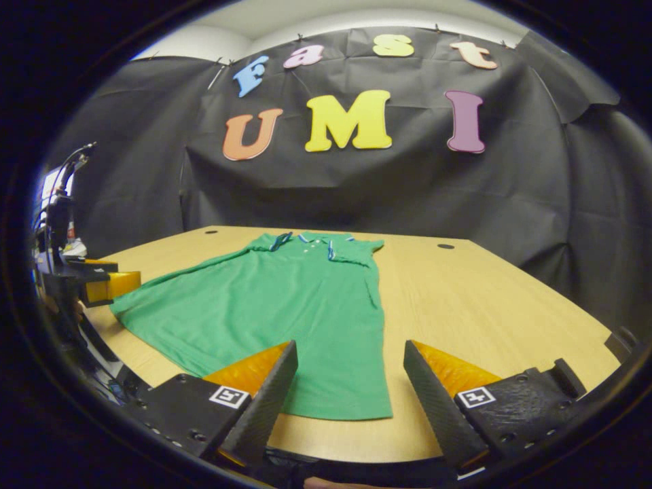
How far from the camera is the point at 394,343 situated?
21.3 cm

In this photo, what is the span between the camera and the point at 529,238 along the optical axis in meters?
0.522

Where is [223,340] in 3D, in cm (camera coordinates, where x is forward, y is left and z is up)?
(21.7, 12.7, -12.7)

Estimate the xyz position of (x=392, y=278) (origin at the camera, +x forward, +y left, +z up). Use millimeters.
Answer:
(394, -126, -73)

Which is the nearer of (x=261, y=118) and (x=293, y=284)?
(x=293, y=284)

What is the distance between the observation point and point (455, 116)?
0.574 metres

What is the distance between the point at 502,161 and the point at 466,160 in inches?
6.00

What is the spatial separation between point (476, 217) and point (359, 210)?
0.452m

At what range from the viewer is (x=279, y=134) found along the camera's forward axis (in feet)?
2.762

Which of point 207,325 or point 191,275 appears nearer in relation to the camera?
point 207,325

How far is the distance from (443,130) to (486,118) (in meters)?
0.209

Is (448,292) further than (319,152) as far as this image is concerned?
No

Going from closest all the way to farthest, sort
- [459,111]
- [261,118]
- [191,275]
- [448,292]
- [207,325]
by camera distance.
[207,325] → [448,292] → [191,275] → [459,111] → [261,118]

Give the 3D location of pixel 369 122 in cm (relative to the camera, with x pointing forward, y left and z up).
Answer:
(71.3, -15.1, 54.2)

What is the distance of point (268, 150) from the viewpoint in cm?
86.0

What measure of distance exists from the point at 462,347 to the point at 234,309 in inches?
12.12

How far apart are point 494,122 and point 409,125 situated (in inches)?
14.15

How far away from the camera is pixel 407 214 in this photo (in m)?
0.758

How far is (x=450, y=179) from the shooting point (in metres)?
0.664

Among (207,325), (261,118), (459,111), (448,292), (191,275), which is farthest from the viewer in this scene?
(261,118)

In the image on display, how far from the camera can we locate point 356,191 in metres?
0.794

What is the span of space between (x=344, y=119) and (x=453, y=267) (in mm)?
743

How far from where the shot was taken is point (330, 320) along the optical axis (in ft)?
0.877
